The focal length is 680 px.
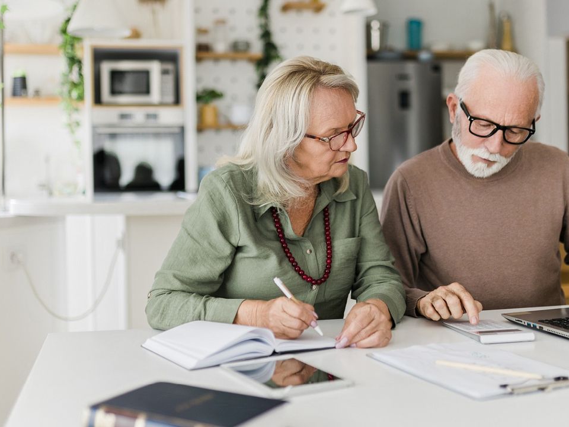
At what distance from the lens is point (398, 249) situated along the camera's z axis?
6.17 ft

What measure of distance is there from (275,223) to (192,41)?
3.78m

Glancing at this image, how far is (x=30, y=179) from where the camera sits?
219 inches

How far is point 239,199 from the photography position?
151 cm

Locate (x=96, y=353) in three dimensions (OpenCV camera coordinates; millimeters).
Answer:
(-335, 250, 1230)

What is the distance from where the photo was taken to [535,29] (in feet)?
18.5

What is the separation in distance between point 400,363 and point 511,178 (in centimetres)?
100

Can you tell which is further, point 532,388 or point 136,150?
point 136,150

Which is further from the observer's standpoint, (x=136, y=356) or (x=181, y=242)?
(x=181, y=242)

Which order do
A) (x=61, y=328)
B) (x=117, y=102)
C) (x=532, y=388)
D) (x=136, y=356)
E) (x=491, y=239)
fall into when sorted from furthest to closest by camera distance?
(x=117, y=102) → (x=61, y=328) → (x=491, y=239) → (x=136, y=356) → (x=532, y=388)

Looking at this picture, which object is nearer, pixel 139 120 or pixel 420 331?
pixel 420 331

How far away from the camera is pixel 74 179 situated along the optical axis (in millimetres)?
5575

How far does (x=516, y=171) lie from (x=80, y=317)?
2282 mm

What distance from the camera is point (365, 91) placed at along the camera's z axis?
543cm

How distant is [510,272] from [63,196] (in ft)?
13.8

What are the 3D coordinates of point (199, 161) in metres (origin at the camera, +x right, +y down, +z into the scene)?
(-0.68, -0.42, 5.51)

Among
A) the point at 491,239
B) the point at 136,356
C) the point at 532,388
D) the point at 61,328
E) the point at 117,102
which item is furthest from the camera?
the point at 117,102

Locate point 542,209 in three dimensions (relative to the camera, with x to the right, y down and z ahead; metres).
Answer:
(0.72, -0.01, 1.89)

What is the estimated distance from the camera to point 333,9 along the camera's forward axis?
5.55 m

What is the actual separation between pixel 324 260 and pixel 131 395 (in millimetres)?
807

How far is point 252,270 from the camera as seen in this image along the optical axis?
4.98 ft

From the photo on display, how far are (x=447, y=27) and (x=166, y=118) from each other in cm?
274

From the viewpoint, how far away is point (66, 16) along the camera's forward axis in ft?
17.4
